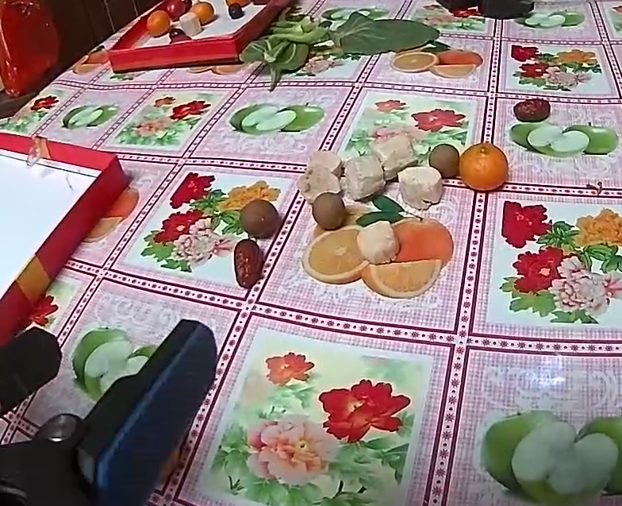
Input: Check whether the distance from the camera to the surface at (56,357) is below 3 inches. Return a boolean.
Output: false
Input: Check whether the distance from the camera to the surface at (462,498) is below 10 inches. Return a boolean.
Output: true
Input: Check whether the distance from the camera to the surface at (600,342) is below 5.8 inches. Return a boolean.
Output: false
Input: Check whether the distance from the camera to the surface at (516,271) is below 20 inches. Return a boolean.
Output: true
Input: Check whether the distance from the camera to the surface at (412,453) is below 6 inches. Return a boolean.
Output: false
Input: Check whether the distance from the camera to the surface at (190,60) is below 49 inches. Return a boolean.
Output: true
